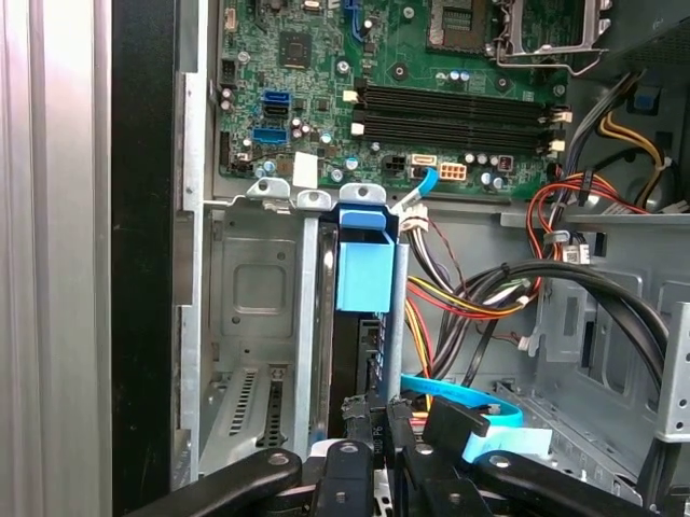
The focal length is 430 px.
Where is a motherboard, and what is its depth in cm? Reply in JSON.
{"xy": [356, 91], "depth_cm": 27.4}
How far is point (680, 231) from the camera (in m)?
0.212
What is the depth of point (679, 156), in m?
0.332
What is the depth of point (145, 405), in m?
0.139
